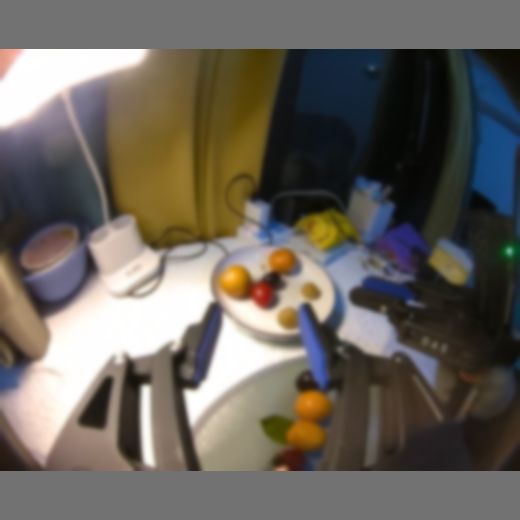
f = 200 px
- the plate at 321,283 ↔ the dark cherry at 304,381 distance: 168 millimetres
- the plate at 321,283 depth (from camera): 303 millimetres
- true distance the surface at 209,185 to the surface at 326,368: 323 millimetres
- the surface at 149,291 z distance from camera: 257 millimetres
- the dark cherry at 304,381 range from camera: 167 millimetres
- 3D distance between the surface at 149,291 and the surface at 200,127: 258 millimetres
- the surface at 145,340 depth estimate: 198 millimetres
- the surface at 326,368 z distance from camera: 67 millimetres
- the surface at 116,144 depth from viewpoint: 194 millimetres
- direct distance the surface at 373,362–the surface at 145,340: 233 millimetres
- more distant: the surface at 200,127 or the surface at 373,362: the surface at 200,127
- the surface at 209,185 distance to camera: 319 millimetres
